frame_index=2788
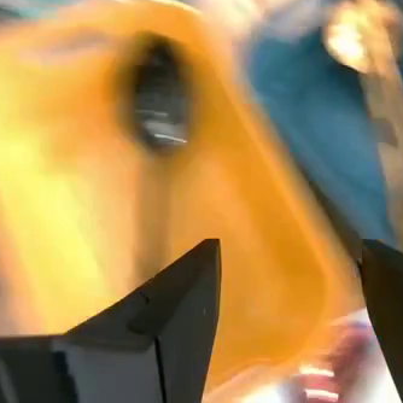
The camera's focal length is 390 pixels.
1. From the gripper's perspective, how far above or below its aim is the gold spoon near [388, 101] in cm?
Up by 1.1 centimeters
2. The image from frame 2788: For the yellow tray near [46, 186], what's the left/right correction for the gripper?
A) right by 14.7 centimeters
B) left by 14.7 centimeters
B
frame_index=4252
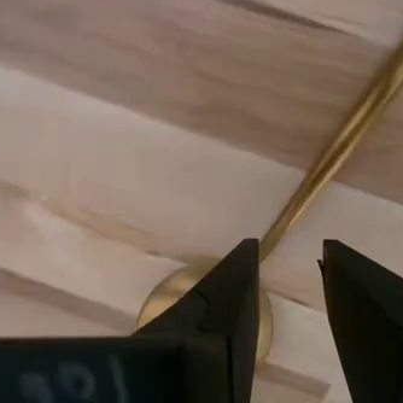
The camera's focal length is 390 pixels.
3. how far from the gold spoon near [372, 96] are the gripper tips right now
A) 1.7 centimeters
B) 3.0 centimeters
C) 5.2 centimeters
C
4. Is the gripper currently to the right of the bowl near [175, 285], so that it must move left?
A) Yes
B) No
A
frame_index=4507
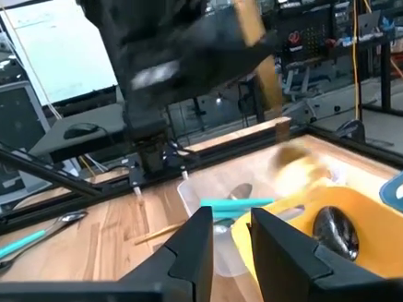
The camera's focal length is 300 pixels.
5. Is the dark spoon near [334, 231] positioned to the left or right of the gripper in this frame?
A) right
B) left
A
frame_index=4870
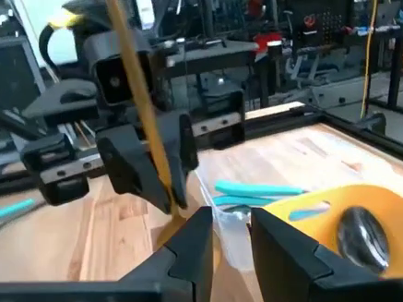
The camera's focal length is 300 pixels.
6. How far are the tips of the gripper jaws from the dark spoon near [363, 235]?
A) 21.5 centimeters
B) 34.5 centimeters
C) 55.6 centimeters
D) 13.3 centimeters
A
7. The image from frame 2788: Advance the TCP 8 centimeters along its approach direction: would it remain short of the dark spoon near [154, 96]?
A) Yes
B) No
A
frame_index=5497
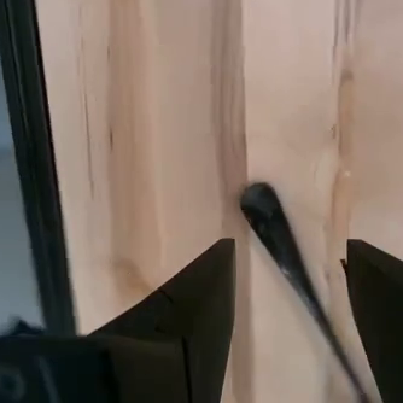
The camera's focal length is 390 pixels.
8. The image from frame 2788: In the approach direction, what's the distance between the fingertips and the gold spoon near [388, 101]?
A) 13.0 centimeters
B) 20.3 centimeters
B
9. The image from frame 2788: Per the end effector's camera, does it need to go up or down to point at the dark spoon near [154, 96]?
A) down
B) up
B
